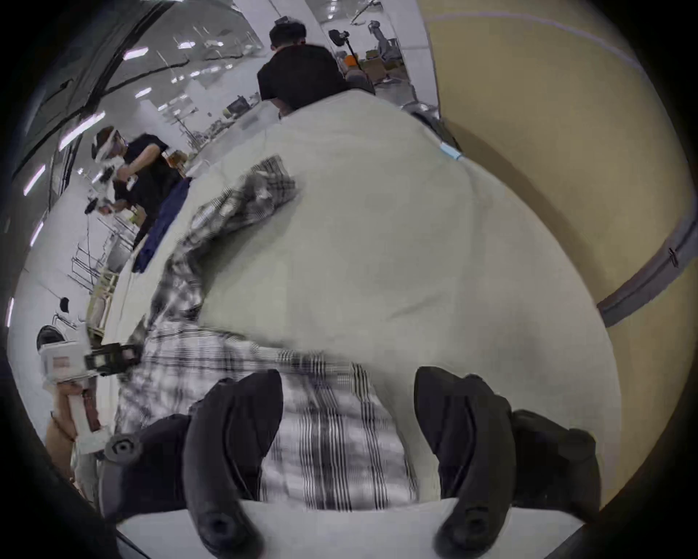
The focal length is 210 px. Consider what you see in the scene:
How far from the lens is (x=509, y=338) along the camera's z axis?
115 millimetres

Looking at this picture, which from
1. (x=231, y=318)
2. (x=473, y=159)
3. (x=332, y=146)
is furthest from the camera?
(x=473, y=159)

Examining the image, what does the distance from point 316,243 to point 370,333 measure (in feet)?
0.397

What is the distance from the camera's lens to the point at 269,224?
0.282 metres

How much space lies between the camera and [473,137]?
573 mm

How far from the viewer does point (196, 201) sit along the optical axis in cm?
53.5

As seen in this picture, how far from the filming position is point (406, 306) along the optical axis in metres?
0.156

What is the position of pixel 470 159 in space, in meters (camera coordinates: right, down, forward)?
(0.502, -0.500, 0.666)

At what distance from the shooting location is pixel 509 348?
0.112 metres

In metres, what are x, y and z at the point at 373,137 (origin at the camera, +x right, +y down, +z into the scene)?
(0.045, -0.261, 0.319)

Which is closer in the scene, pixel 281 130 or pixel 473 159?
pixel 281 130

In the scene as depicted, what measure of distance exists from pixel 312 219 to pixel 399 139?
0.698 ft

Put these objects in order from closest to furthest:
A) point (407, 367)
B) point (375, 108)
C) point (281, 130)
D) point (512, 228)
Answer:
point (407, 367) < point (512, 228) < point (375, 108) < point (281, 130)

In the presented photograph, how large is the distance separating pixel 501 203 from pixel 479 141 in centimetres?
65.9

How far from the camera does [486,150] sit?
545 mm

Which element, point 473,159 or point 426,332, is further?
point 473,159

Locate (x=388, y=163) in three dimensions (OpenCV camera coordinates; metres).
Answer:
(0.056, -0.165, 0.262)

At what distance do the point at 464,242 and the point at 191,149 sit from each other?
11.908 meters

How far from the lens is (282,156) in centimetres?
40.8

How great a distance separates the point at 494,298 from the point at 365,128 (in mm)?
398

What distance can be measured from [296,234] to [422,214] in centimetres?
15.0

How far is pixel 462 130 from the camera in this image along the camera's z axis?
60.7 centimetres
